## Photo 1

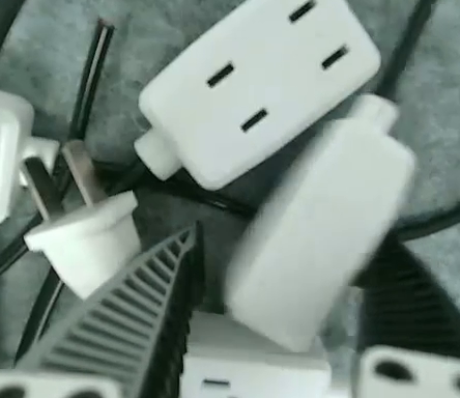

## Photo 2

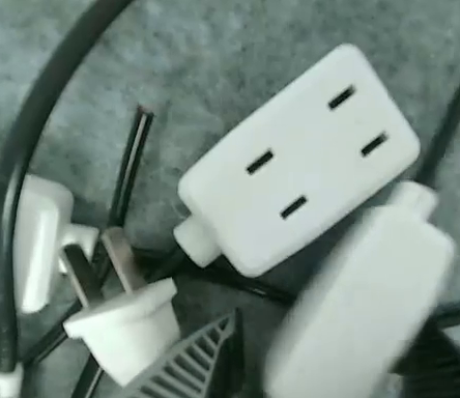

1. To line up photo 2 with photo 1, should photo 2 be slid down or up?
up
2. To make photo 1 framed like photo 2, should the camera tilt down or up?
up
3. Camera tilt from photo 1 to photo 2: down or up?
up
